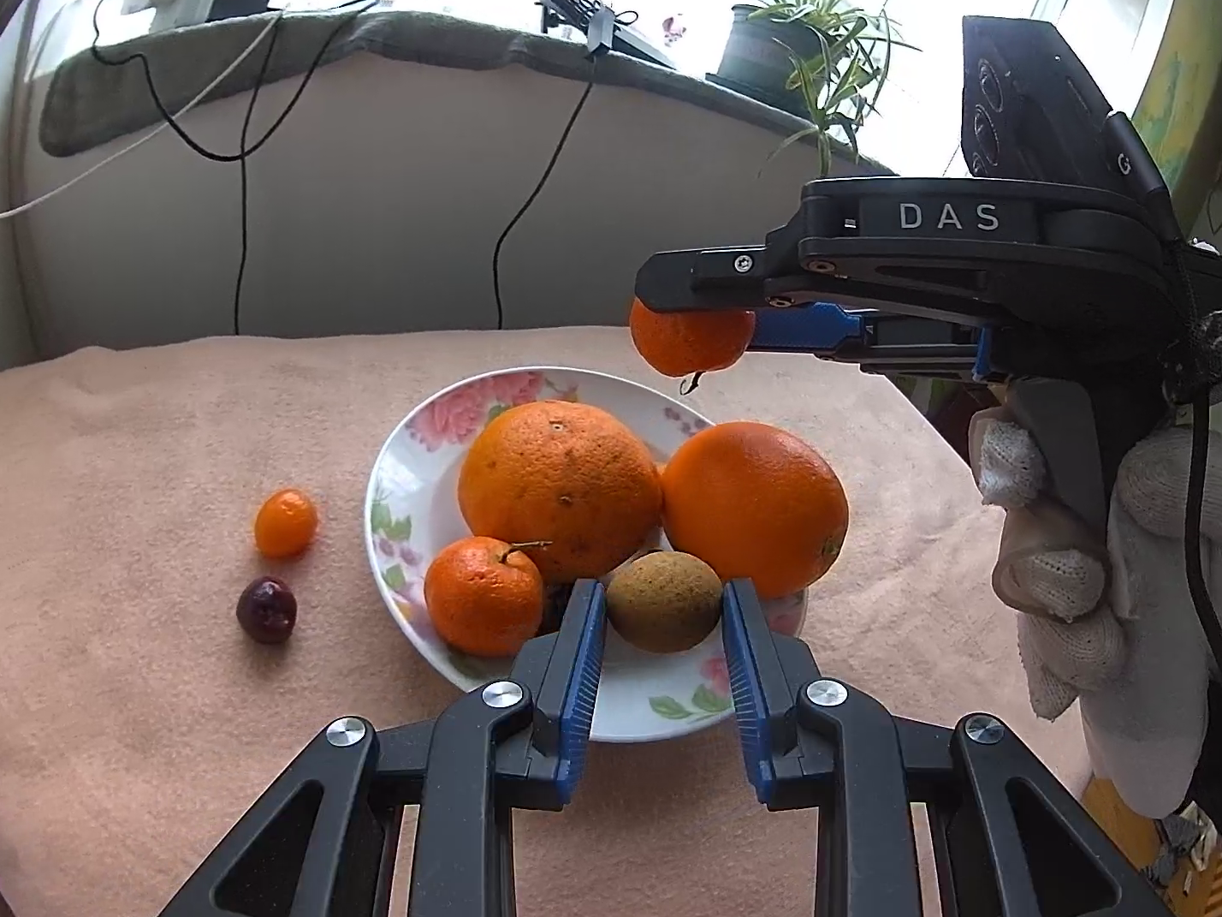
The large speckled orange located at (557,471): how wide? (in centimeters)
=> That'd be about 6.7cm.
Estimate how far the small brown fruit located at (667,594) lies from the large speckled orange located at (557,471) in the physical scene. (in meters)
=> They're about 0.069m apart.
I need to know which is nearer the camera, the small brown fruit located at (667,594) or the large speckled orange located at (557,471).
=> Should be the small brown fruit.
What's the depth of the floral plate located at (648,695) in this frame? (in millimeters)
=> 159mm.
